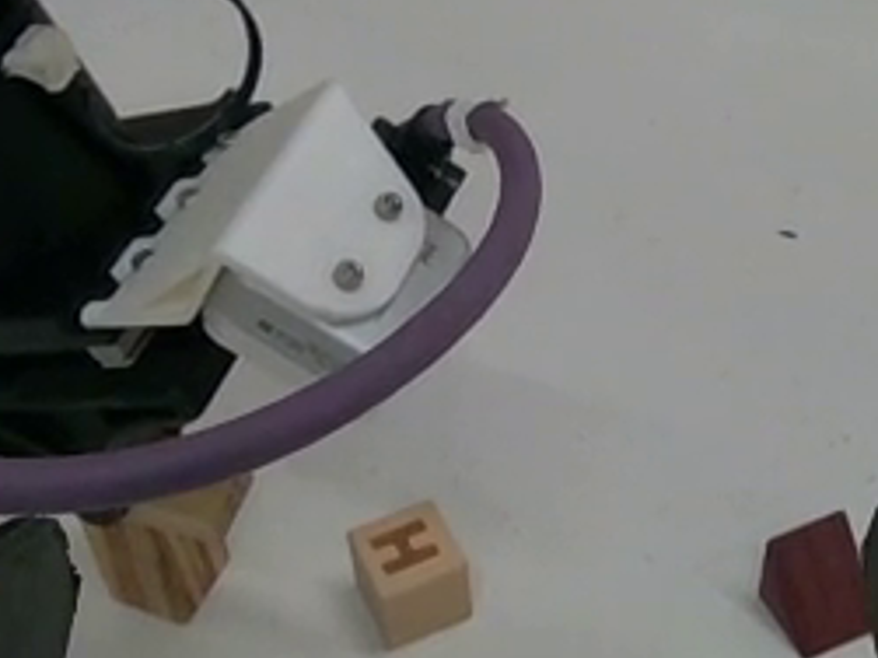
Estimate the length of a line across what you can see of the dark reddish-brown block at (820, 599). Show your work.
Real span ~ 3.9 cm
Endpoints: (794, 530), (838, 644)
Apparent span = sqrt((838 - 794)**2 + (644 - 530)**2) = 122 px
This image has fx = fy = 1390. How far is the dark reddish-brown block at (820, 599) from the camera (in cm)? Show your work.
Distance = focal length * real span / apparent span = 1390 * 3.9 / 122 = 44.4 cm
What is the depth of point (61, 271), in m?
0.300
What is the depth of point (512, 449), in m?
0.495
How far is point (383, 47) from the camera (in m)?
0.668
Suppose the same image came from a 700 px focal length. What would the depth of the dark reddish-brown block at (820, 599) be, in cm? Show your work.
Distance = focal length * real span / apparent span = 700 * 3.9 / 122 = 22.4 cm
